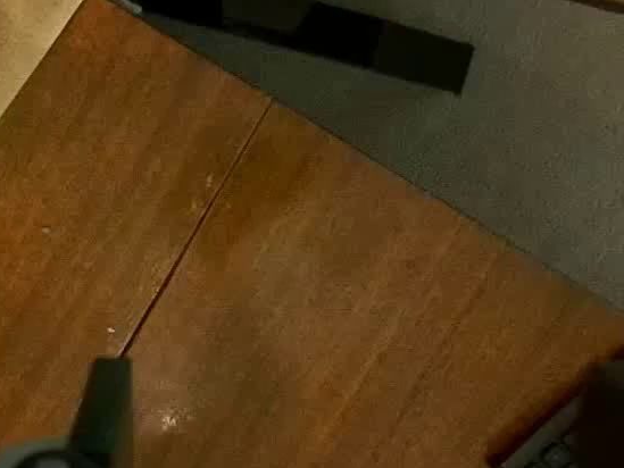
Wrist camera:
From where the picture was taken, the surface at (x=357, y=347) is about 618 millimeters away.
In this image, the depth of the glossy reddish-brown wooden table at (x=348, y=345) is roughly 617 millimeters.
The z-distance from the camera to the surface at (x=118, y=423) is 127 millimeters.
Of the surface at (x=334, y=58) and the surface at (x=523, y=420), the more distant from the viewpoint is the surface at (x=334, y=58).
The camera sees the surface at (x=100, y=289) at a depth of 593 millimeters.
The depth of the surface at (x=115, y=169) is 587 millimeters.
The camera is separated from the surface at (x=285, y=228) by 603 millimeters.
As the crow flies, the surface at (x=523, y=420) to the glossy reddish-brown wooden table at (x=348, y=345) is 142 millimeters.
